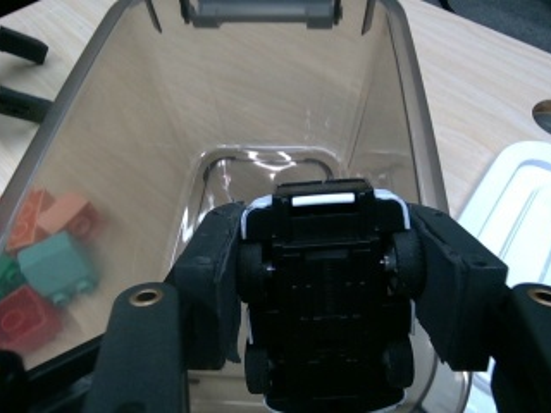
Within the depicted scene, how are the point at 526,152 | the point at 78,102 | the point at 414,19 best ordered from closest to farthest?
the point at 78,102
the point at 526,152
the point at 414,19

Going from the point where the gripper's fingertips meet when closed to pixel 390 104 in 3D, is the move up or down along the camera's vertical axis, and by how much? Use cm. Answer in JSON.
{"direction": "up", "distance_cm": 5.9}

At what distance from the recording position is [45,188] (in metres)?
0.155

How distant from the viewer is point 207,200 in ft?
0.967

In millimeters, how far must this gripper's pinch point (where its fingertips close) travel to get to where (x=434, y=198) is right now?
50

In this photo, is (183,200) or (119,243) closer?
(119,243)

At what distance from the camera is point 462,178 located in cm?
29.2

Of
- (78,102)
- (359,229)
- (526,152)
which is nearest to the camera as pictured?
(359,229)

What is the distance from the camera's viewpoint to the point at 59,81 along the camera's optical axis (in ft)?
1.256

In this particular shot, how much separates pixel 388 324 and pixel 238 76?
0.224 m

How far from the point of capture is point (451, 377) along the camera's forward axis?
103mm

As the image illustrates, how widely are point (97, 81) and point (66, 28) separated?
0.320 meters

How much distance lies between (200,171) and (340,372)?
0.248 meters

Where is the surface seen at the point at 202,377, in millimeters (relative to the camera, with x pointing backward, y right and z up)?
(-226, -44, -103)

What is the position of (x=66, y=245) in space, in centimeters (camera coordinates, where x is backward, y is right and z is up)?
(-16.8, -9.2, -1.7)

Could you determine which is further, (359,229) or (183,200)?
(183,200)

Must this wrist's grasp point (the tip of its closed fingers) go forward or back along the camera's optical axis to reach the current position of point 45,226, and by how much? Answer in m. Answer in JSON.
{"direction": "forward", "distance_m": 0.044}

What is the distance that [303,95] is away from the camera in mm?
274

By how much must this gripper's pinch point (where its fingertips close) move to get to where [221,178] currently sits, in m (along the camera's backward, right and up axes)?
(-0.194, -0.057, 0.029)

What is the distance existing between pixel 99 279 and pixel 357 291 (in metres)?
0.156

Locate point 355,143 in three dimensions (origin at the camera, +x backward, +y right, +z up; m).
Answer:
(-0.278, 0.060, 0.047)

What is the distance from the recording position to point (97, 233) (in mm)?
191

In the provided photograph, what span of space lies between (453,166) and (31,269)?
0.289 meters

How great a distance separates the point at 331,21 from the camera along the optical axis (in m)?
0.228

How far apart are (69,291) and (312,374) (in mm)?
131

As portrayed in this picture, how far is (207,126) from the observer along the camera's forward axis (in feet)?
0.991

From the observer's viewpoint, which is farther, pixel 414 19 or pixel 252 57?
pixel 414 19
